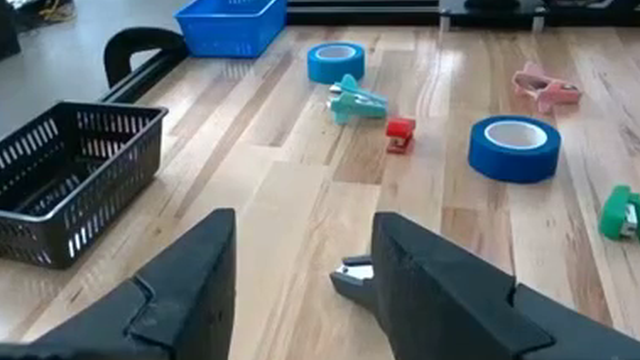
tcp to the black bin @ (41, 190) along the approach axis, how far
31.6 cm

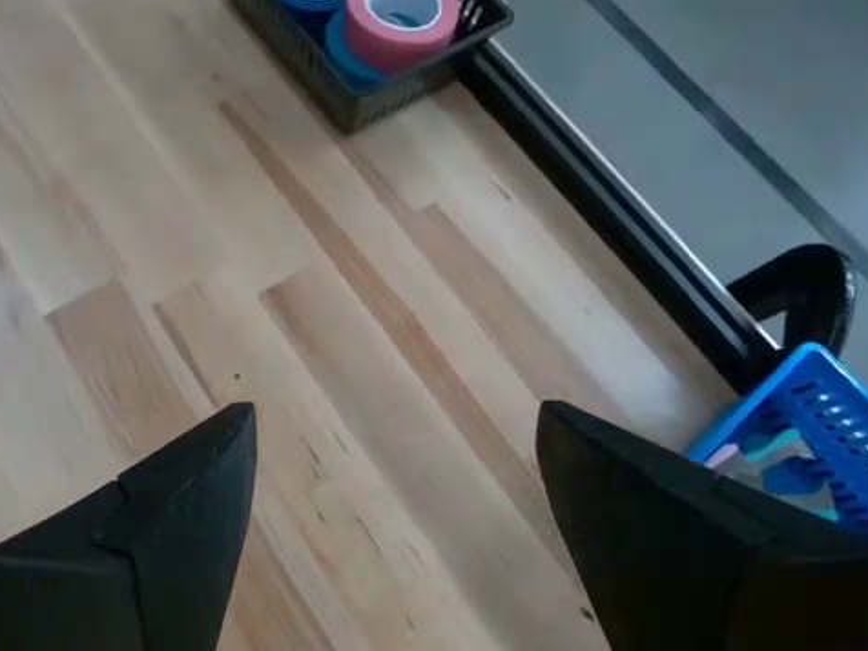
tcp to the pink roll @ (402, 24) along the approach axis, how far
26.1 cm

